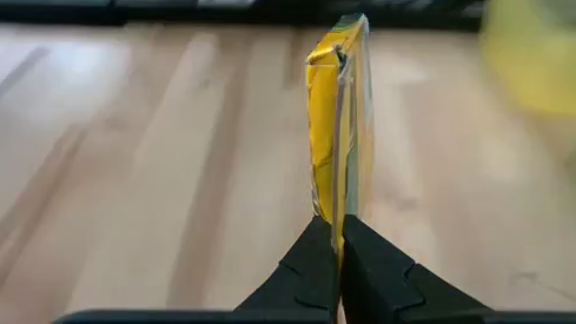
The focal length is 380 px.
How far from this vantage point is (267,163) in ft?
0.786

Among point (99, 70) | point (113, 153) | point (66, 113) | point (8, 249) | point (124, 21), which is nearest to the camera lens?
point (8, 249)

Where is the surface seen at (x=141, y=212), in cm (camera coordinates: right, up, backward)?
(-8.1, -2.8, -21.4)

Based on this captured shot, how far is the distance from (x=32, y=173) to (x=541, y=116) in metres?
0.344

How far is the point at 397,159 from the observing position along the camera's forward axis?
0.242 m

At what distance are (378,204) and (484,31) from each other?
0.219m

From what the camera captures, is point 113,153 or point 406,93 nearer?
point 113,153

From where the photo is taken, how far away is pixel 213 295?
0.181 metres

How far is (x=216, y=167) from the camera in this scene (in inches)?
9.35

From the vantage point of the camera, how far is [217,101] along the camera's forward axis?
28.4 centimetres

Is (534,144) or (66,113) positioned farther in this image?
(66,113)

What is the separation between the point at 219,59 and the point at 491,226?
0.241 meters

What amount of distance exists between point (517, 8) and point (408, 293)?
290 mm

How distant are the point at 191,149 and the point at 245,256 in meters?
0.089

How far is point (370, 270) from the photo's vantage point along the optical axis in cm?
7.3

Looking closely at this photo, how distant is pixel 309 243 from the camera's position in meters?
0.085

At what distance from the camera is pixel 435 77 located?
0.305 meters

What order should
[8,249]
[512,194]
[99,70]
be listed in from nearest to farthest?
[8,249], [512,194], [99,70]

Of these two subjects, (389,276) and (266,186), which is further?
(266,186)

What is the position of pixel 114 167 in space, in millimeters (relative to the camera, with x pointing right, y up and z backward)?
(-106, -4, -238)

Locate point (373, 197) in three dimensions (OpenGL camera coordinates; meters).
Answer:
(0.050, -0.021, -0.220)

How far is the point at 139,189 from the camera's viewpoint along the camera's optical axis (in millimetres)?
226

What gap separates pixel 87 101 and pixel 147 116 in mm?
51
